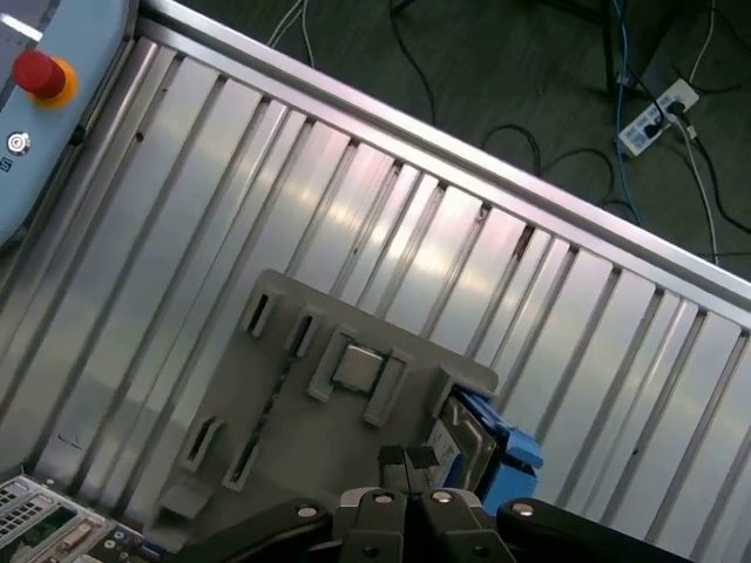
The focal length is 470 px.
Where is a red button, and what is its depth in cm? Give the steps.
Position in the image: (38, 75)
Endpoints: (30, 93), (48, 56)
Size in pixels = √((48 - 30)² + (93 - 56)²) = 41 px
Physical size ≈ 2.8 cm
Distance = focal length · physical size / size in pixels = 470 · 2.8 / 41 = 32.1 cm
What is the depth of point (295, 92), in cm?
37.9
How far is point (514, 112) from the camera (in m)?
1.226
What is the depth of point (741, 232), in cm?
124.2
